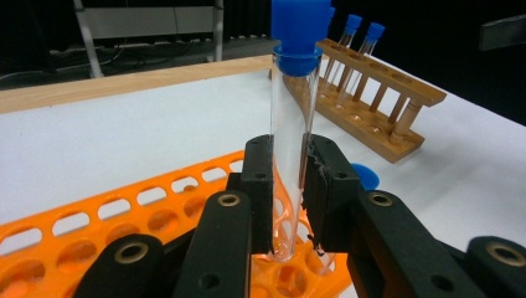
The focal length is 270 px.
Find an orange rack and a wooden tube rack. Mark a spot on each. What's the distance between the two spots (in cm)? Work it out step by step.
Orange rack: at (53, 242), depth ≈ 14.3 cm
Wooden tube rack: at (382, 130), depth ≈ 34.0 cm
Offset in the image plane ≈ 27.3 cm
Depth offset = 34.0 - 14.3 = 19.7 cm
Straight-line distance = sqrt(offset in the image plane^2 + depth offset^2) = sqrt(27.3^2 + 19.7^2) = 33.7 cm
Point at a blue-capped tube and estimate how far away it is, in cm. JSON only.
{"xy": [300, 15], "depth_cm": 5.6}
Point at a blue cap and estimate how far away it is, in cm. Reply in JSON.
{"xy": [352, 19], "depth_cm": 32.0}
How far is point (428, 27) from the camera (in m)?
0.96
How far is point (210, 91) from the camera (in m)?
0.39
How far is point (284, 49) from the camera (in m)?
0.06
